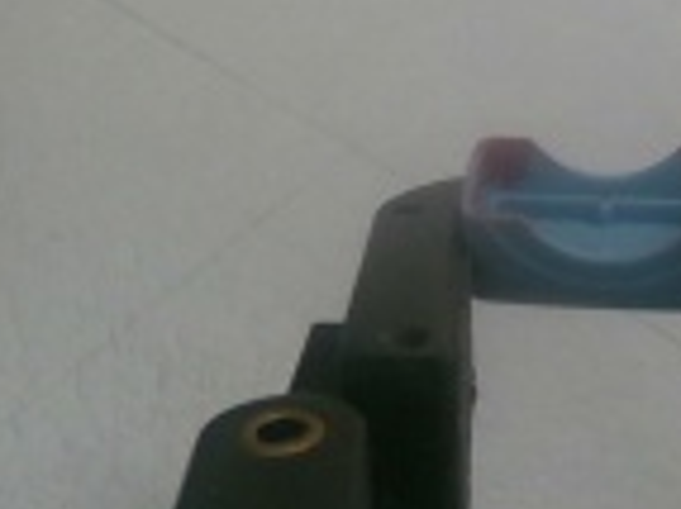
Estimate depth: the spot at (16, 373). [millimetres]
It's roughly 166 millimetres from the lens.
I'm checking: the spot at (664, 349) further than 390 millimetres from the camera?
no
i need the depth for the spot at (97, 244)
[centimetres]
The depth is 18.3 centimetres.
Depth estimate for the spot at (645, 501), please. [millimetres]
Somewhere near 154 millimetres.
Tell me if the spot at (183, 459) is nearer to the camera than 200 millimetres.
yes
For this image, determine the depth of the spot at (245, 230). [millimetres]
Close to 187 millimetres.
